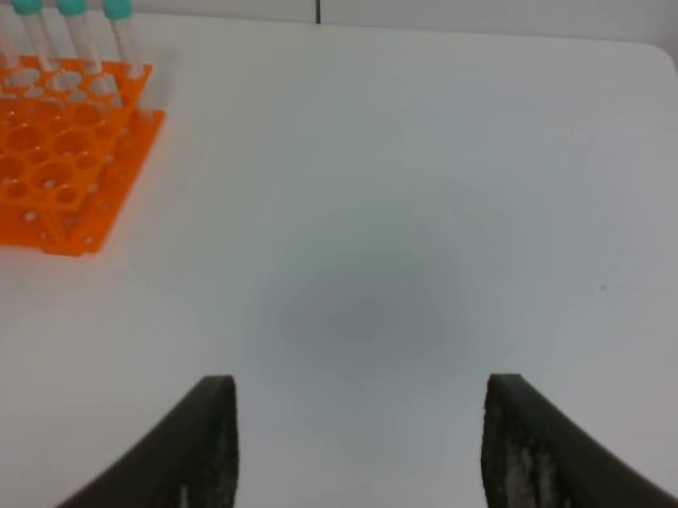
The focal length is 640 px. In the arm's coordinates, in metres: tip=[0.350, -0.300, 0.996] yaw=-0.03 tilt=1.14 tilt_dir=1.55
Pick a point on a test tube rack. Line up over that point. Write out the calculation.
Test tube rack: at (76, 143)
Where the gripper would land: below the image
Offset right in the image ≈ -0.182 m
Offset up in the image ≈ 0.317 m
Image right, in the arm's axes = (cos(yaw), sin(yaw)) = (cos(-0.03), sin(-0.03)) = (1.000, -0.030)
Image up, in the arm's axes = (-sin(yaw), cos(yaw)) = (0.030, 1.000)
Move = offset right * image right + offset up * image up = -0.182 * (1.000, -0.030) + 0.317 * (0.030, 1.000) = (-0.172, 0.322) m
Target = tip + move = (0.350, -0.300) + (-0.172, 0.322) = (0.178, 0.022) m
Length of the move = sqrt((-0.172)^2 + 0.322^2) = 0.365 m
Lined up before moving (within 0.02 m)? 0.365 >= 0.02, so no
